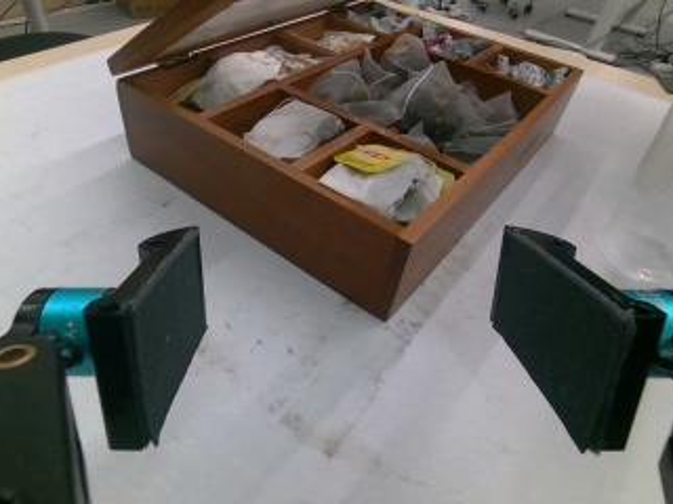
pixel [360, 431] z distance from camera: 17.6 cm.
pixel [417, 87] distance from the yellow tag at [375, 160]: 7.6 cm.
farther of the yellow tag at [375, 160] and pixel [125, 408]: The yellow tag at [375, 160].
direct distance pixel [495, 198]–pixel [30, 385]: 27.9 cm.
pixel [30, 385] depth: 5.8 cm.
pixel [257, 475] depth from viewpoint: 15.9 cm.
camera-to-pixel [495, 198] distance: 29.4 cm.
